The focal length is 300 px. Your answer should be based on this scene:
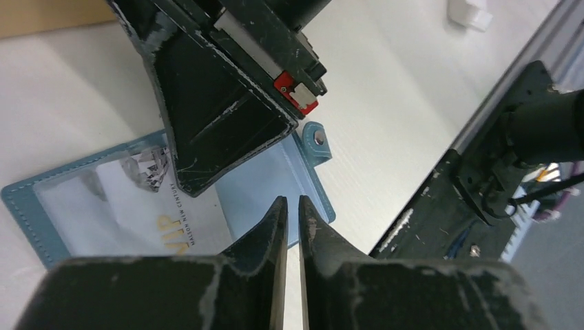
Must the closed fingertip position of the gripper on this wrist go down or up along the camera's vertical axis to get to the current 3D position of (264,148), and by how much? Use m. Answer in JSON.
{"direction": "up", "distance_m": 0.027}

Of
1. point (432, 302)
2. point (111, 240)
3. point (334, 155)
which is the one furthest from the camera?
point (334, 155)

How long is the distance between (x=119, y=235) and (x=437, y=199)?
24.2 cm

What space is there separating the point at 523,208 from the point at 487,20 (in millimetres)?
194

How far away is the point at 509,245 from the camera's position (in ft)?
0.96

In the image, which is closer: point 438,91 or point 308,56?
point 308,56

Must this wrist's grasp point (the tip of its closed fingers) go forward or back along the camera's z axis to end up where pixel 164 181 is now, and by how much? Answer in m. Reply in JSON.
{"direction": "forward", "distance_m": 0.020}

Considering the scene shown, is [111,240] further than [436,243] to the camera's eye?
No

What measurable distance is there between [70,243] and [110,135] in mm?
60

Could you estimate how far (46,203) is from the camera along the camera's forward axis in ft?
0.49

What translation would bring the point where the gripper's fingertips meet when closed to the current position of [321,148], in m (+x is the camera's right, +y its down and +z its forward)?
(0.018, -0.030, 0.048)

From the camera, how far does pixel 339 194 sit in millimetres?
223

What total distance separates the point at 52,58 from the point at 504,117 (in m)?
0.36

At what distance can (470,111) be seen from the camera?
0.954 ft

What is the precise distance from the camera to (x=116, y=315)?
0.03m

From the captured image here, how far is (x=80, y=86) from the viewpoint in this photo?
0.16 meters

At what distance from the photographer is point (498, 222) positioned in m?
0.28

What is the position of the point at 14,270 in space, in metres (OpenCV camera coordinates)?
(-0.139, 0.052, 0.146)

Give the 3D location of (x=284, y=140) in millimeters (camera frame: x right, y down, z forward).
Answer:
(-8, -17, 204)

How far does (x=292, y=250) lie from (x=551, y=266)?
0.31 metres

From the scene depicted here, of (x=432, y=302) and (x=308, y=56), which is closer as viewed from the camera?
(x=432, y=302)

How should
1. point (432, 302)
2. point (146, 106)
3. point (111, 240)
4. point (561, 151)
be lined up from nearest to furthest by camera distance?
point (432, 302)
point (111, 240)
point (146, 106)
point (561, 151)

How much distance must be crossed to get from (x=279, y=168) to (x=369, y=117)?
0.09 meters

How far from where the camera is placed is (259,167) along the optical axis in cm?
19.3

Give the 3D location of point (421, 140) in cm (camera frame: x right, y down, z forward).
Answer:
(10.9, -2.3, 26.1)

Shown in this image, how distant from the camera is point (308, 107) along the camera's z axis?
4.76 inches

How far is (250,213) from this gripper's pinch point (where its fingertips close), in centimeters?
4.9
